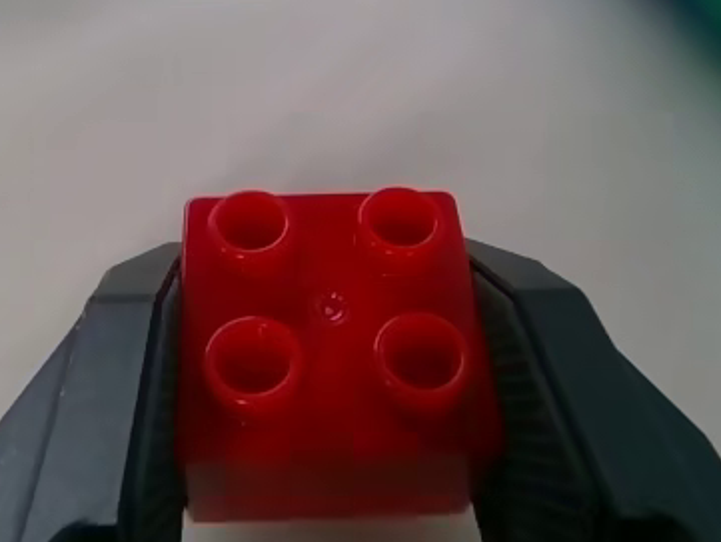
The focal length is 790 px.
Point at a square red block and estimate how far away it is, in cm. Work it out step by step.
Location: (334, 353)
Endpoints: (334, 195), (339, 519)
Apparent span = sqrt((339 - 334)**2 + (519 - 195)**2) = 324 px
Actual span ~ 3.4 cm
Distance from the camera = focal length * actual span / apparent span = 790 * 3.4 / 324 = 8.3 cm
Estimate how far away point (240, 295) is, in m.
0.081
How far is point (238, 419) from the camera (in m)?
0.073
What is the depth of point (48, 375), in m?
0.068
